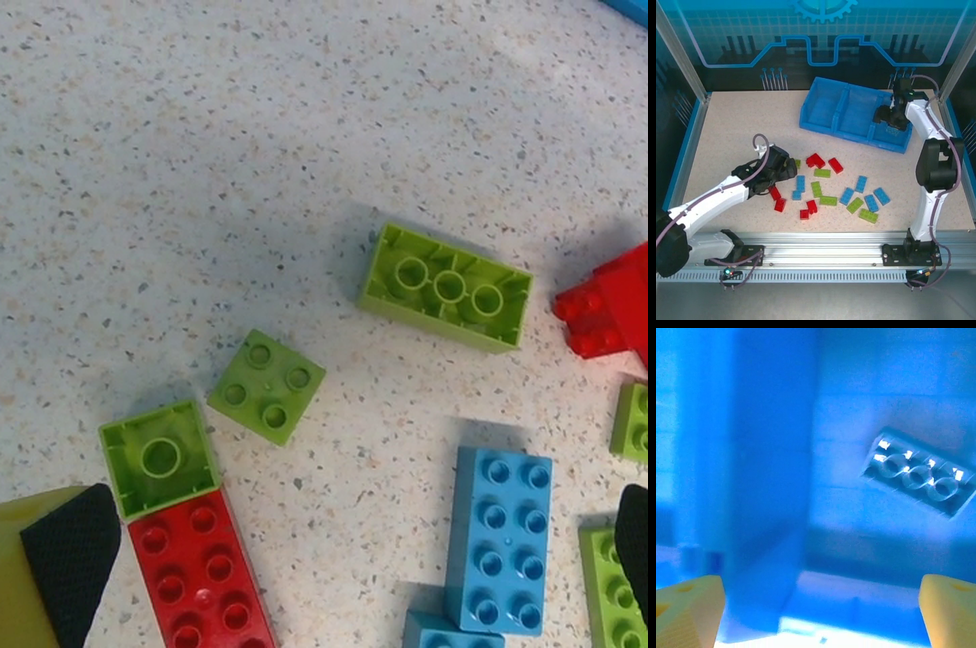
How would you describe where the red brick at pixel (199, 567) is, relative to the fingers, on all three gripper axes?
2.2 inches left; 3.1 inches down; 1.9 inches forward

